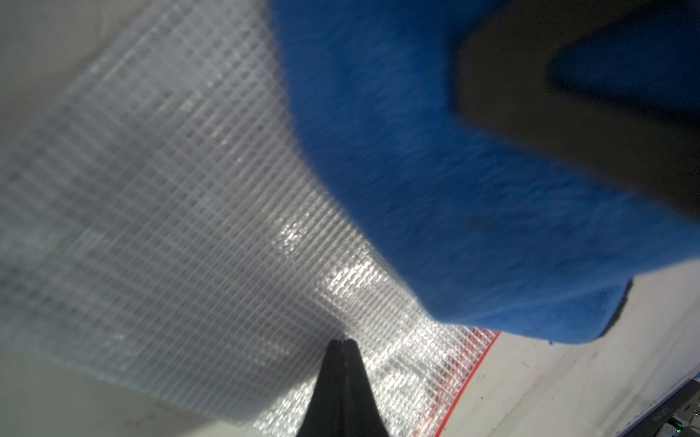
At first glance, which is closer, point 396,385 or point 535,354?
point 396,385

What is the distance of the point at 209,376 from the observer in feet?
0.262

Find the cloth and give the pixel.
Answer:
[454,188]

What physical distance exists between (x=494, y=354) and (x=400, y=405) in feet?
0.189

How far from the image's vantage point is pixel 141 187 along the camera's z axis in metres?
0.061

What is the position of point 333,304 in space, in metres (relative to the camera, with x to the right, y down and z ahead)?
(-0.005, 0.031, 0.090)

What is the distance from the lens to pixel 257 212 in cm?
7.3

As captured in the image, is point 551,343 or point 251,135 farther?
point 551,343

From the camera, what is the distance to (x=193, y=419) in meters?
0.081

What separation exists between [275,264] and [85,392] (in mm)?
60

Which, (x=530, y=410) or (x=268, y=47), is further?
(x=530, y=410)

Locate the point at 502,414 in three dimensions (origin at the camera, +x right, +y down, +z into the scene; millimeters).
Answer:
(95, 114, 149)

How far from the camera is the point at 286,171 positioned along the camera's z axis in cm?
7.3

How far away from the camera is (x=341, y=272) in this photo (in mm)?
88

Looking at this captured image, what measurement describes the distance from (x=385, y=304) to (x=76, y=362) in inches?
3.70

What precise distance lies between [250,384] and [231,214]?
58 millimetres

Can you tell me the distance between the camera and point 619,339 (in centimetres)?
18.5

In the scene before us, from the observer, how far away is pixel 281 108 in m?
0.067
